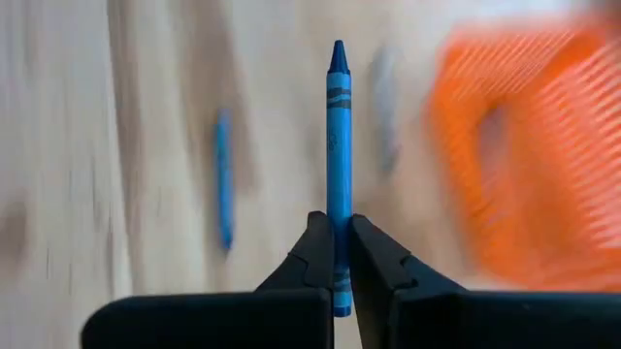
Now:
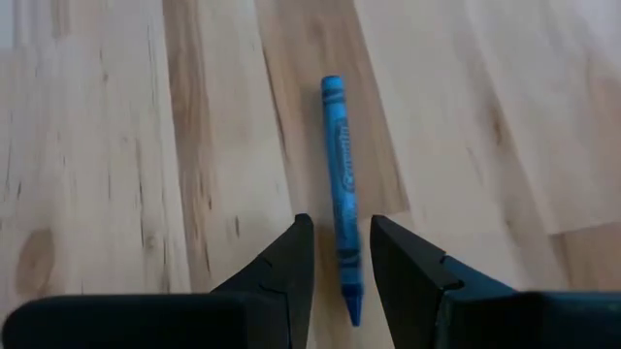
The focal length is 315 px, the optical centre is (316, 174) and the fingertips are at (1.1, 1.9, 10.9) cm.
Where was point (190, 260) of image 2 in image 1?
[128, 234]
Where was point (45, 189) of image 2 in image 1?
[19, 181]
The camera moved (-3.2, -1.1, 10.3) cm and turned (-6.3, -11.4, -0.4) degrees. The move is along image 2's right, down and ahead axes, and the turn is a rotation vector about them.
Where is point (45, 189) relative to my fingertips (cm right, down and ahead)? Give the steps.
Match in image 1: (19, 181)
Lens distortion: small
With the camera's turn undone = (19, 181) rotated by (6.3, 11.4, 0.4) degrees = (119, 146)
Disparity in x = 119 − 45 = 74 px
Pixels from centre = 119 − 316 = -197 px
Depth = (focal length × move right − pixels from centre × move ahead) / disparity = (315 × (-3.2) − (-197) × 10.3) / 74 = (-1008 − (-2029.1)) / 74 = 1021.1 / 74 = 13.8 cm
Right of the camera ≈ -12.1 cm
Down from the camera ≈ 0.7 cm
Offset = (right, down, depth) − fingertips = (-12.1, 0.7, 13.8) − (1.1, 1.9, 10.9) = (-13.2, -1.2, 2.9) cm
Would closing now pinch that exact spot? no
